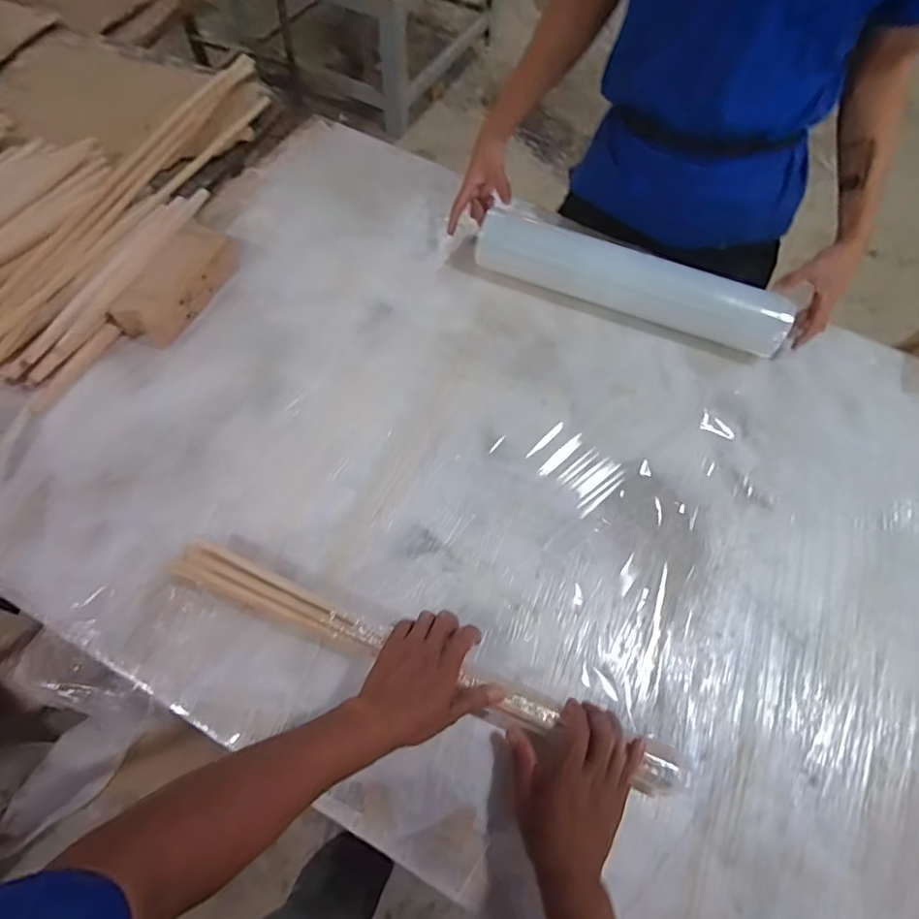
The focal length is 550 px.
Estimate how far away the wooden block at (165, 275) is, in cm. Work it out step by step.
Edges: (221, 234), (129, 337)
Actual span ≈ 21.8 cm
Span in the image = sqrt((221 - 129)^2 + (337 - 234)^2) = 138 px
Depth = focal length * actual span / span in the image = 550 * 21.8 / 138 = 86.9 cm
